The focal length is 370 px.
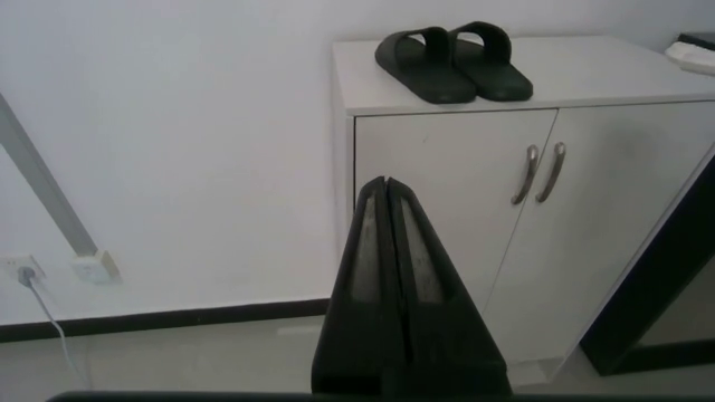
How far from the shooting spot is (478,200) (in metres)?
0.454

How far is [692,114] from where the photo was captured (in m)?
0.424

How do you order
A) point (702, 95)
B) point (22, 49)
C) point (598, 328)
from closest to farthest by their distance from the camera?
1. point (702, 95)
2. point (22, 49)
3. point (598, 328)

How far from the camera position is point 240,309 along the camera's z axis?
0.893 m

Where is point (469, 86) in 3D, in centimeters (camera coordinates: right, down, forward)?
(11.6, -12.0, 37.1)

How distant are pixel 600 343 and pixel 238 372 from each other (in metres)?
0.846

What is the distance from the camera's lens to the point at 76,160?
0.623 m

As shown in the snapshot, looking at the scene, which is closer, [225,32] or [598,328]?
[225,32]

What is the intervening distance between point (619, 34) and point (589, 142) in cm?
35.6

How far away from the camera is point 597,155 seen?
0.438 m

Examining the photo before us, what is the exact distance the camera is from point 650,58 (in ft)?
1.725

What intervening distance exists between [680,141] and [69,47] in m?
0.829

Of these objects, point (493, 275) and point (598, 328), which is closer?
point (493, 275)

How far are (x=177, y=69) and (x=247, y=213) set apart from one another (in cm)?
28.8

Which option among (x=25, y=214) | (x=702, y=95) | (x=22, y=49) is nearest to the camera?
(x=702, y=95)

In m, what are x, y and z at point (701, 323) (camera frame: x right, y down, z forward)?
(0.719, 0.247, 0.752)

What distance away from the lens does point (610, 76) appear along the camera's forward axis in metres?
0.450

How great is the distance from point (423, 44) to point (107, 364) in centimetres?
95.8

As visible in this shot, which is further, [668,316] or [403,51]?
[668,316]

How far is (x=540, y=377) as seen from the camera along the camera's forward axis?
866mm

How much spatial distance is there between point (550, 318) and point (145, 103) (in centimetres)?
78.8

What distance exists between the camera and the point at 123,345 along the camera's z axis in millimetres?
876

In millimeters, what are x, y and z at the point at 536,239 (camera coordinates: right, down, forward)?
(259, 50, 519)
